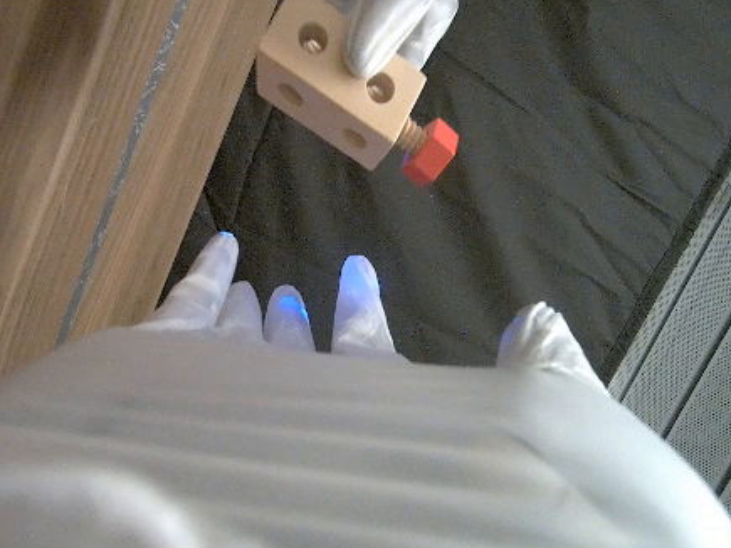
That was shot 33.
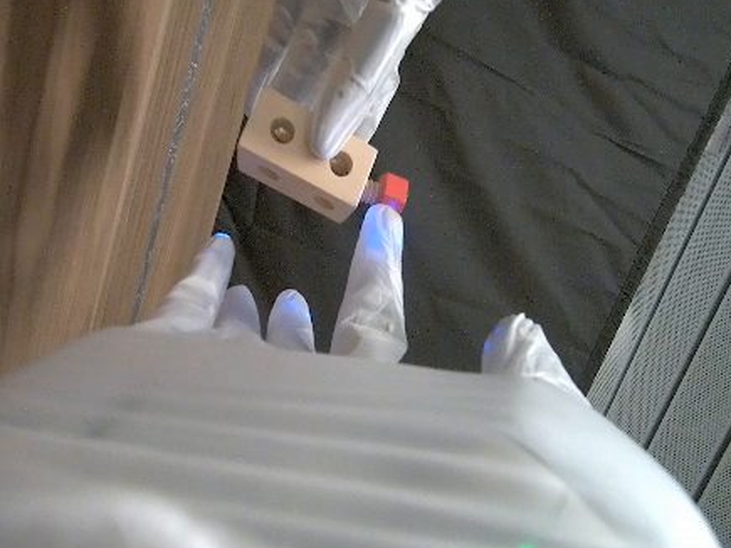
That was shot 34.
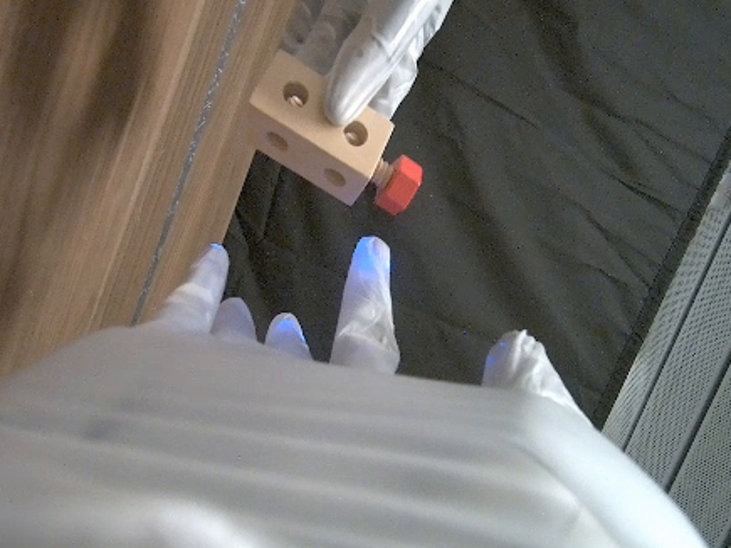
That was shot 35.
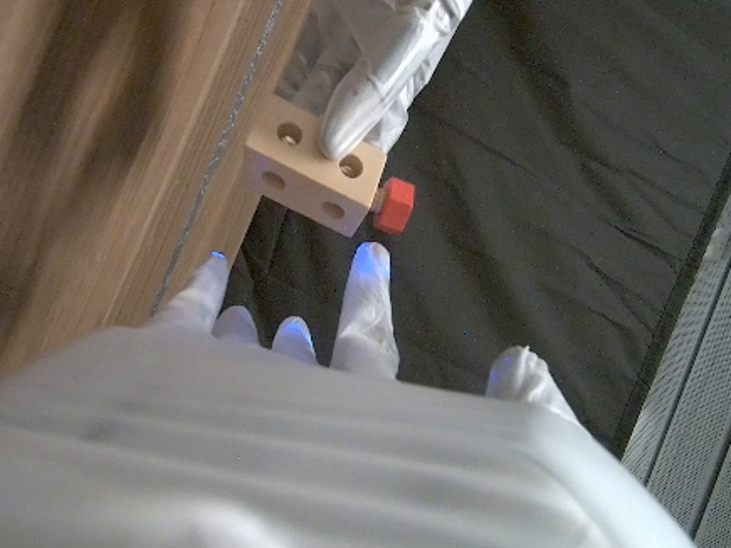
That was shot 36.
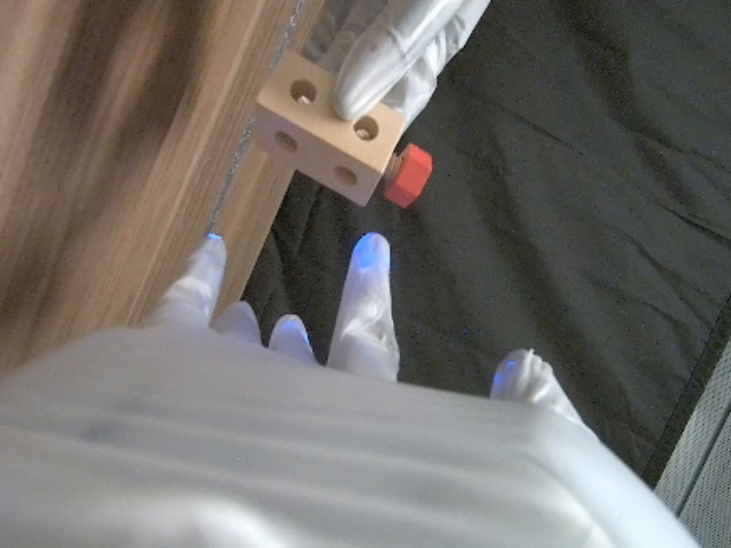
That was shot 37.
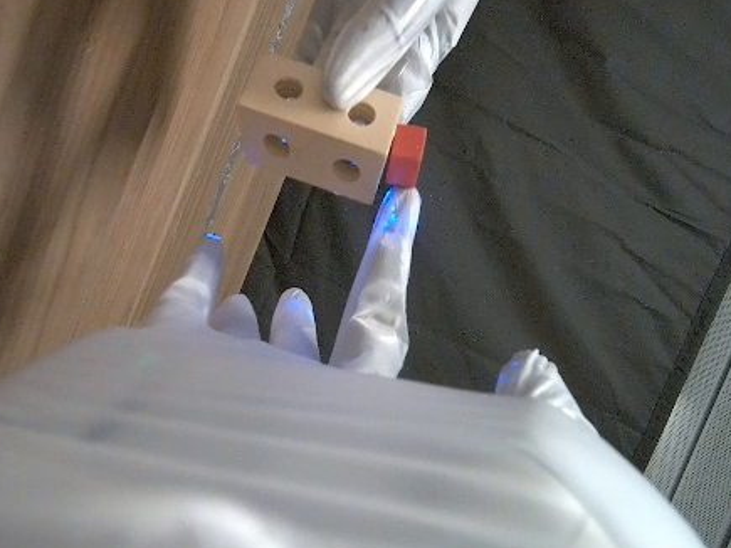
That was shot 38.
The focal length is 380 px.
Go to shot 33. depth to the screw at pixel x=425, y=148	6.2 inches
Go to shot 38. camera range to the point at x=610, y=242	29.2 inches
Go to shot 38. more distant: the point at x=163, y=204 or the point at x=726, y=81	the point at x=726, y=81
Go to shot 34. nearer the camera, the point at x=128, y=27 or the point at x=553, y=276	the point at x=128, y=27
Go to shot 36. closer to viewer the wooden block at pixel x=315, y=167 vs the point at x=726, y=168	the wooden block at pixel x=315, y=167
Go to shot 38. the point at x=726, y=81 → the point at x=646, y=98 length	5.6 inches
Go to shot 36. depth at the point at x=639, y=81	31.2 inches
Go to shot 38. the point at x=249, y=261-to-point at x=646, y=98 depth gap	4.1 inches
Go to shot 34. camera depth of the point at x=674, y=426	53.8 inches
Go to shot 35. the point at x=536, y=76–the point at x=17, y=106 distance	30.2 inches
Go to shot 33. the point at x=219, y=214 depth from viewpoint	23.3 inches
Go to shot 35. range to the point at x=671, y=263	31.1 inches
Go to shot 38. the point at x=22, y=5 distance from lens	5.9 inches
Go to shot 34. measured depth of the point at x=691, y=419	52.4 inches
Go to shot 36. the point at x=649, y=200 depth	31.1 inches
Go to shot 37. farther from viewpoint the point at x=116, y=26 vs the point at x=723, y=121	the point at x=723, y=121
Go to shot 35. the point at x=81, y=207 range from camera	9.7 inches
